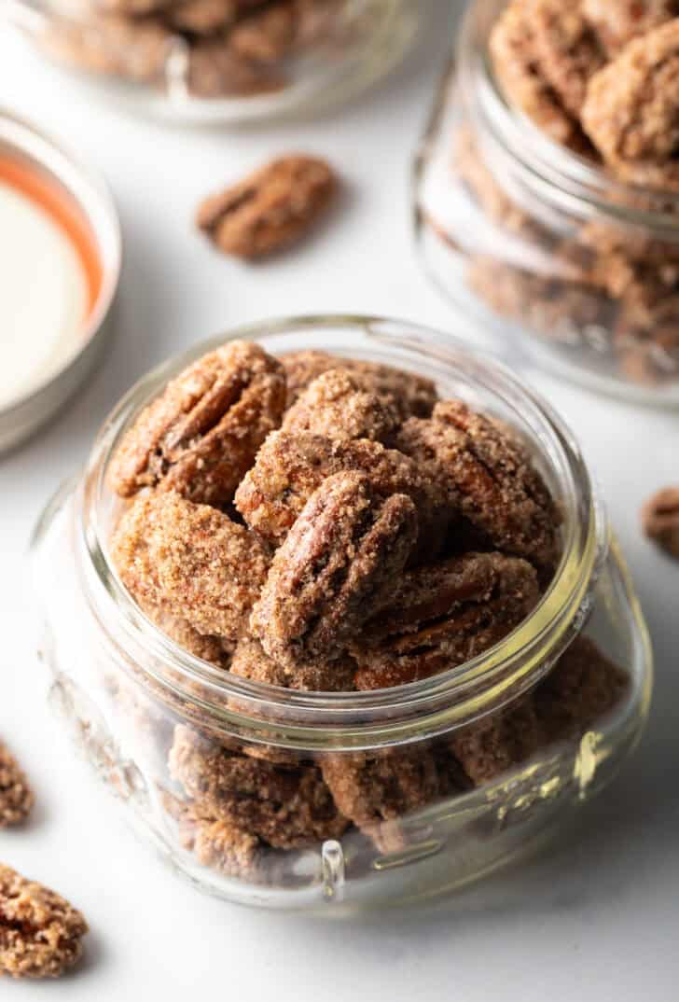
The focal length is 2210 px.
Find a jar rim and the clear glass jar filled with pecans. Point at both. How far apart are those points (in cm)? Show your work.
Jar rim: at (379, 703), depth ≈ 34.1 cm
Clear glass jar filled with pecans: at (338, 618), depth ≈ 33.3 cm
Difference across the image ≈ 1.5 cm
Depth difference = 34.1 - 33.3 = 0.8 cm
Straight-line distance = √(difference across the image² + depth difference²) = √(1.5² + 0.8²) = 1.7 cm
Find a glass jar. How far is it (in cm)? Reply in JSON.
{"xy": [353, 732], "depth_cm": 34.4}
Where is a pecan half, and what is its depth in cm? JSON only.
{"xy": [322, 461], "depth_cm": 34.2}
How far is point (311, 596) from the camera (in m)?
0.332
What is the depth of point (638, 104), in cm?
40.4
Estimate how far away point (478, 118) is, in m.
0.445
